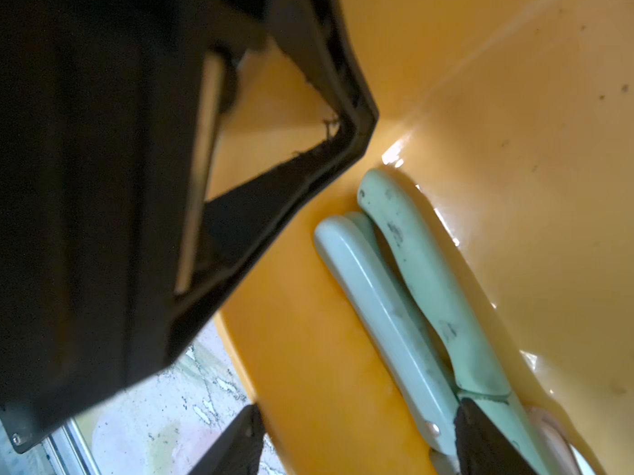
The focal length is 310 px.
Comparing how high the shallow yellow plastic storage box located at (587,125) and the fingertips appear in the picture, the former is higher.
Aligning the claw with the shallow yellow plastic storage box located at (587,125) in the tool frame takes 3.0 inches to the right and 3.0 inches up.
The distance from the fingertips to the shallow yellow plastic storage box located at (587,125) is 4.6 inches.
